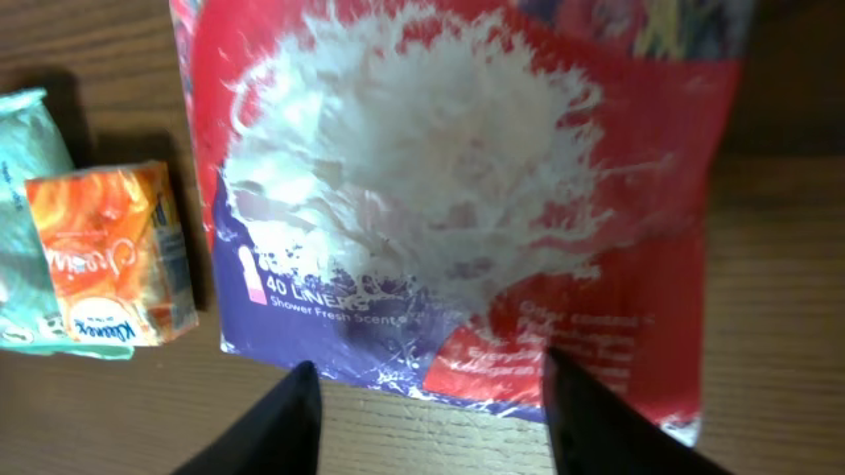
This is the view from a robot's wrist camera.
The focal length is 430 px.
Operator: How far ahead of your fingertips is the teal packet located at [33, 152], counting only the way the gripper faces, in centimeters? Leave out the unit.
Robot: 10.3
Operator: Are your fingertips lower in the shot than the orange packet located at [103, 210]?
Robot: yep
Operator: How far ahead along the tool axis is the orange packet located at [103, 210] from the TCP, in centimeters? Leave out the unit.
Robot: 8.1
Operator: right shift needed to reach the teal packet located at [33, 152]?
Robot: nope
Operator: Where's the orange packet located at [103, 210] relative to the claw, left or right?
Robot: left
